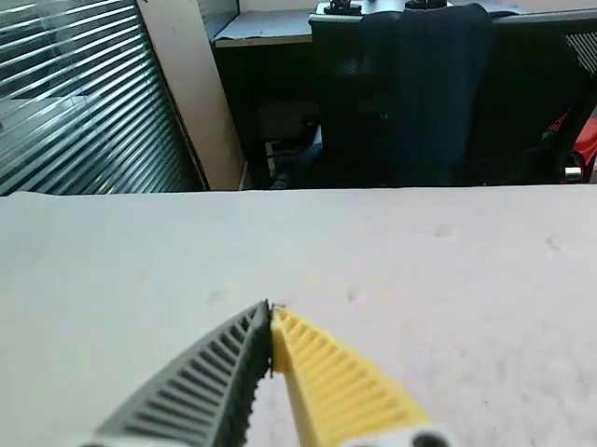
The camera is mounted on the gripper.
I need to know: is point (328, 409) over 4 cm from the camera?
Yes
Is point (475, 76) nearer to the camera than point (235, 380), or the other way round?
Point (235, 380)
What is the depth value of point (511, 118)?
Around 73.0 cm
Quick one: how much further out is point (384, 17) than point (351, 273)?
Around 13.0 cm
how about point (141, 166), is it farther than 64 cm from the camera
Yes
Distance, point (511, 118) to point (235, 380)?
Around 77.5 cm
